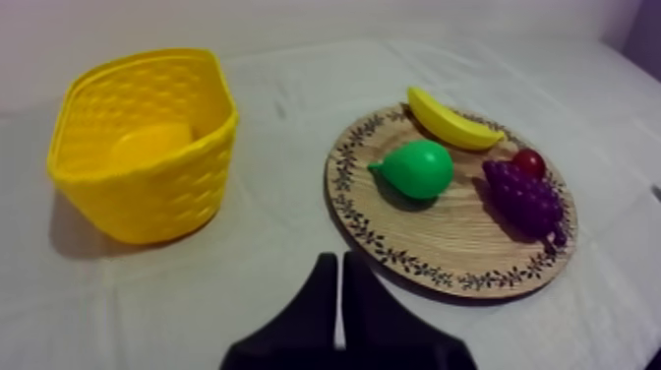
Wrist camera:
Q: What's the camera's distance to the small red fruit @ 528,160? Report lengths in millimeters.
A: 426
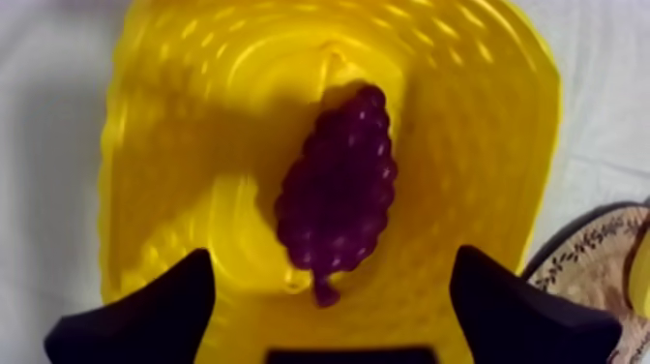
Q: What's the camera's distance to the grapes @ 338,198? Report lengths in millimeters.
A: 234
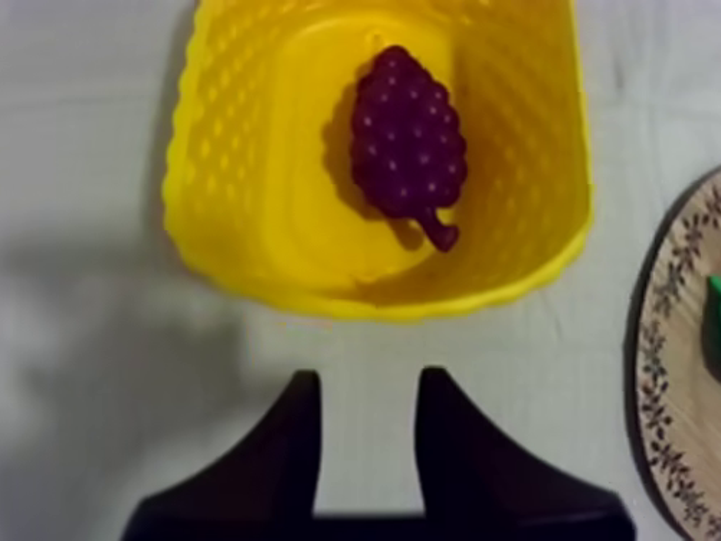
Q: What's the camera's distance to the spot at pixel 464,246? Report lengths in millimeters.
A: 334
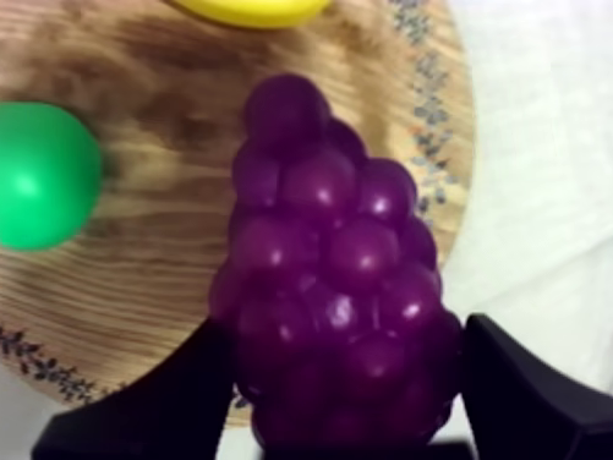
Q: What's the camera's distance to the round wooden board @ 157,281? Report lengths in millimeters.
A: 248
